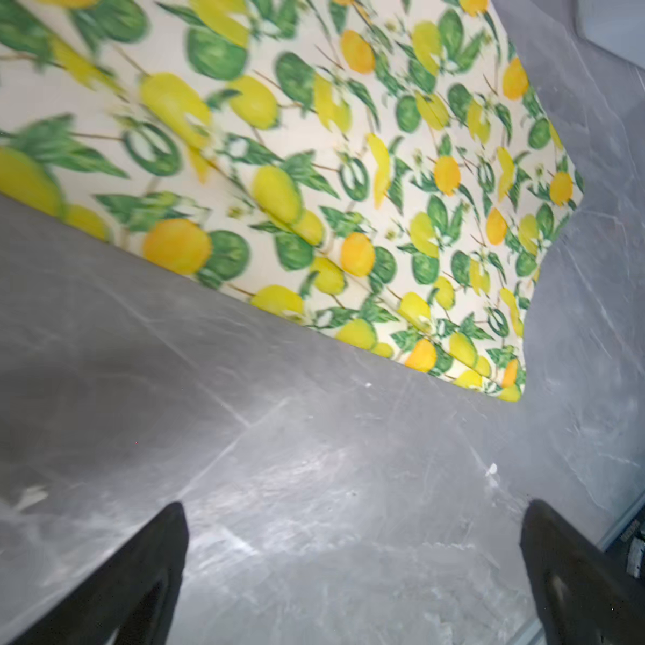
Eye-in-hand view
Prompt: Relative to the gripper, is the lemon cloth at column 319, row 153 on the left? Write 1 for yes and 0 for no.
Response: 1

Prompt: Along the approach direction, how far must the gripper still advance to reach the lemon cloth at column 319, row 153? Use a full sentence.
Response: In the gripper's forward direction, the gap from the tips to the lemon cloth at column 319, row 153 measures 11.6 centimetres.

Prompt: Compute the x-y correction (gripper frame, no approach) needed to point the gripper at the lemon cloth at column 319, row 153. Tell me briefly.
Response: The gripper should go 1.6 centimetres left and 7.6 centimetres up.

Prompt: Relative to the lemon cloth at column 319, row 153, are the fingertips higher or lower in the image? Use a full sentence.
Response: The fingertips are lower in the image.

